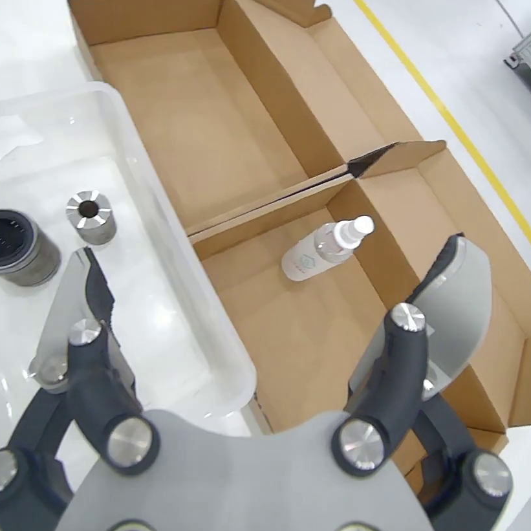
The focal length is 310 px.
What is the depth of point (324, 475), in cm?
5.4
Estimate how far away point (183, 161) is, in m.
0.38
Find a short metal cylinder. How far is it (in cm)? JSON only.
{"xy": [7, 242], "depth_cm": 27.0}
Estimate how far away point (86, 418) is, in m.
0.07
